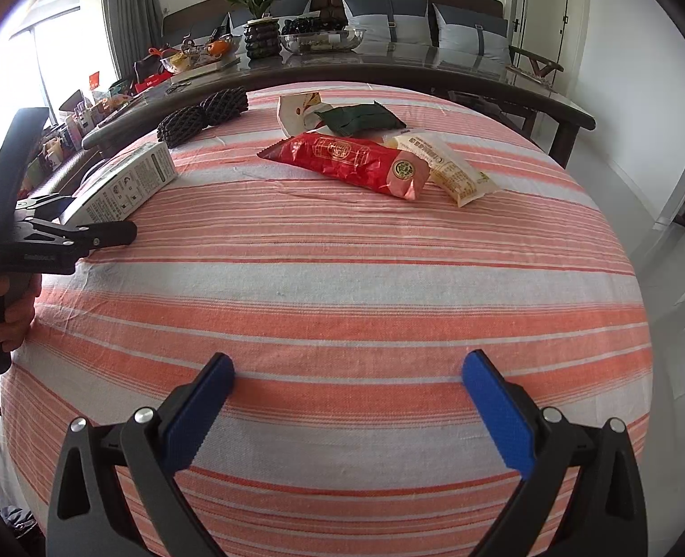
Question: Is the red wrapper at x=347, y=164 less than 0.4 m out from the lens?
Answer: yes

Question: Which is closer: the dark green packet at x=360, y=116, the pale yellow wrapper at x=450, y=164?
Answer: the pale yellow wrapper

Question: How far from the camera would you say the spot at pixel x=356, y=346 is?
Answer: 118 mm

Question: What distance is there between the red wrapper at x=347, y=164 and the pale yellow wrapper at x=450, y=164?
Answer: 72 mm

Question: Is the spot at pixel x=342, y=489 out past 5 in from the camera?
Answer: no

